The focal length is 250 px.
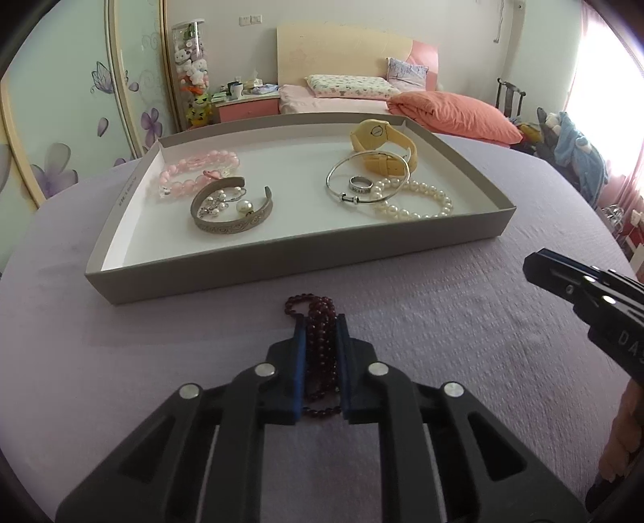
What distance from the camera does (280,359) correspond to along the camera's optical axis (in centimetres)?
8.6

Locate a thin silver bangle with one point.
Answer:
(368, 176)

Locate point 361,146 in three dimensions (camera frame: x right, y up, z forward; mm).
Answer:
(42, 121, 235)

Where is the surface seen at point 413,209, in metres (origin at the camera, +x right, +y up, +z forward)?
(0.078, 0.044, 0.194)

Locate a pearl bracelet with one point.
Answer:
(419, 200)

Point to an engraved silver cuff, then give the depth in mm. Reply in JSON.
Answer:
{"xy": [233, 218], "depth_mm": 179}

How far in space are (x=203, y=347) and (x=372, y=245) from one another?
0.372ft

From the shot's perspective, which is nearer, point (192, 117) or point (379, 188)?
point (379, 188)

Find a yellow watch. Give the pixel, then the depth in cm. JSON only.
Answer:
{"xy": [380, 141], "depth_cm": 25.0}

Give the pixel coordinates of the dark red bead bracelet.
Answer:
(320, 338)

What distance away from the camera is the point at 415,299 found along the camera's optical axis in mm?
144

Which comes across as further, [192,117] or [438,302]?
[192,117]

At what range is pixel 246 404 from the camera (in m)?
0.061

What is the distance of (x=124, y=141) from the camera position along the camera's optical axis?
873 millimetres

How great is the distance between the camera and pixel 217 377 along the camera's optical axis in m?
0.109

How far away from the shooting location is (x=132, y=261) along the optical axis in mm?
149

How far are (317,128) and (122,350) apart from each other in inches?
11.73

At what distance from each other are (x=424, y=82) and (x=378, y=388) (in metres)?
2.468

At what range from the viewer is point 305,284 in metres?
0.147

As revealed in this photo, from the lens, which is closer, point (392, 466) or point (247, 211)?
point (392, 466)

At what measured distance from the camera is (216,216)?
0.181 m

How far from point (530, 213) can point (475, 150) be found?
165mm

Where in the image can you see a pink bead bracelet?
[193,176]
